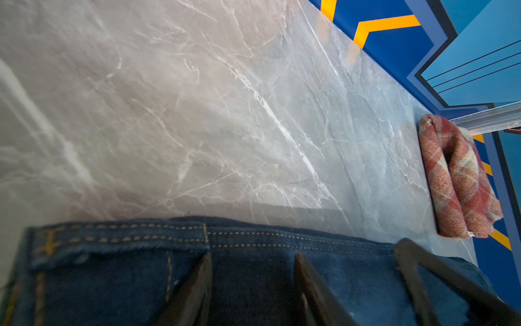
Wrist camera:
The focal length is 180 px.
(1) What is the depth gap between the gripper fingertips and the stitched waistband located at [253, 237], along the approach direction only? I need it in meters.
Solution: Approximately 0.011 metres
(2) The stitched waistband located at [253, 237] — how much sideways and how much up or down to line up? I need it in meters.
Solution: 0.001 metres to the right, then 0.006 metres up
